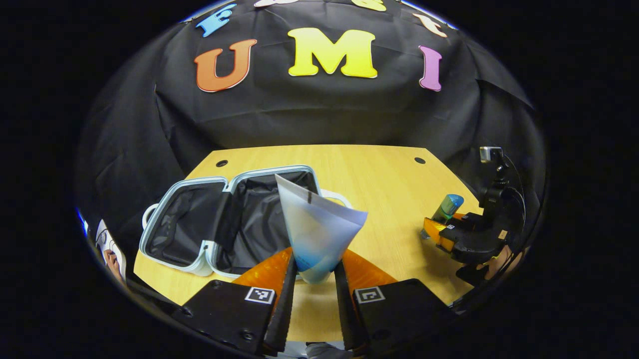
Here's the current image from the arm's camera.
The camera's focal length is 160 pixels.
**Question:** depth from camera for pixel (x=315, y=121)
Answer in inches. Reply in plain English.
**Answer:** From the lens, pixel (x=315, y=121) is about 22.8 inches away.

**Question:** depth from camera for pixel (x=425, y=159)
Answer in inches. Reply in plain English.
**Answer:** From the lens, pixel (x=425, y=159) is about 22.2 inches away.

**Question:** depth from camera for pixel (x=446, y=129)
Answer in inches. Reply in plain English.
**Answer:** From the lens, pixel (x=446, y=129) is about 22.3 inches away.

**Question:** depth from camera for pixel (x=364, y=238)
Answer in inches. Reply in plain English.
**Answer:** From the lens, pixel (x=364, y=238) is about 11.6 inches away.

**Question:** depth from camera for pixel (x=384, y=231)
Answer in inches. Reply in plain English.
**Answer:** From the lens, pixel (x=384, y=231) is about 12.0 inches away.

**Question:** depth from camera for pixel (x=406, y=77)
Answer in inches. Reply in plain English.
**Answer:** From the lens, pixel (x=406, y=77) is about 17.0 inches away.

**Question:** Based on this photo, what's the distance between pixel (x=315, y=121) and pixel (x=384, y=231) in inches? Reply in plain English.
**Answer:** The segment joining pixel (x=315, y=121) and pixel (x=384, y=231) has a length of 19.8 inches.

**Question:** Between pixel (x=364, y=238) and pixel (x=425, y=159), how far is it in inches? Reply in plain English.
**Answer:** Pixel (x=364, y=238) lies at a distance from pixel (x=425, y=159) of about 20.3 inches.

